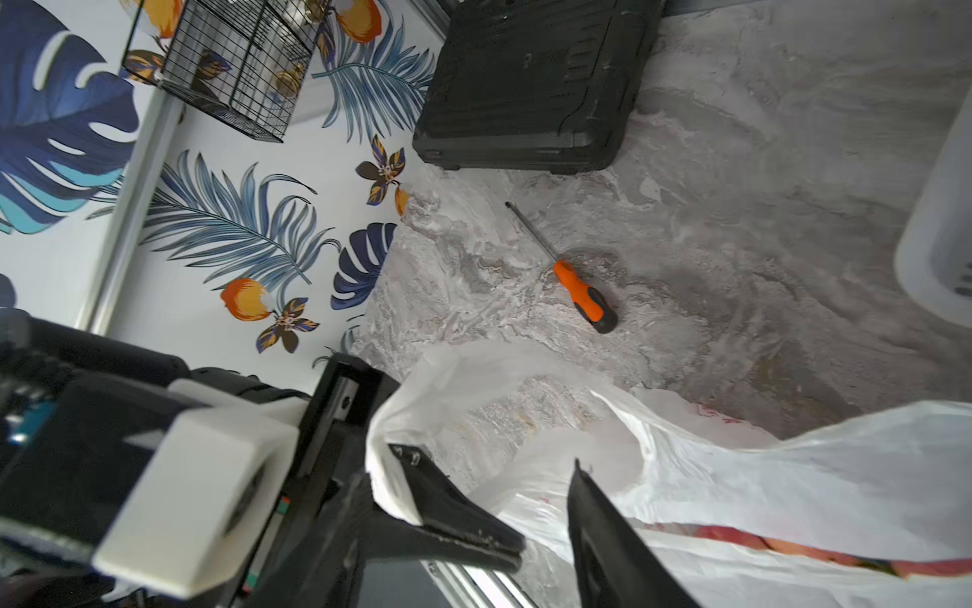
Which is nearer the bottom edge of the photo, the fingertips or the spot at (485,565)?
the spot at (485,565)
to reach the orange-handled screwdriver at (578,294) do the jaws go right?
yes
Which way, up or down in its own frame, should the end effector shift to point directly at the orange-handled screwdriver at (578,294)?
down
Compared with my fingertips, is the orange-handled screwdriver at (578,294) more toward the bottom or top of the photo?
top
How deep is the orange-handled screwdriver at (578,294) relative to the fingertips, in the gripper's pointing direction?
314 millimeters
